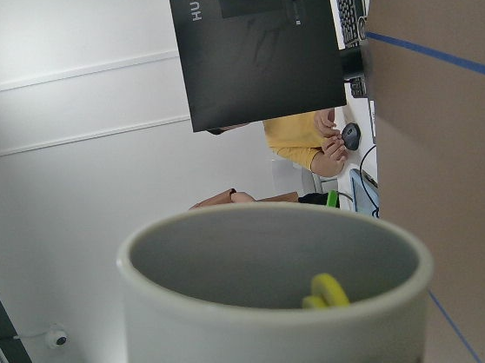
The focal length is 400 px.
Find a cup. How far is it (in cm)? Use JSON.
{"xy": [217, 276], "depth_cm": 15.1}
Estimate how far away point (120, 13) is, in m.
2.49
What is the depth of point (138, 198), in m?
2.91
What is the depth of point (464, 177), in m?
0.49
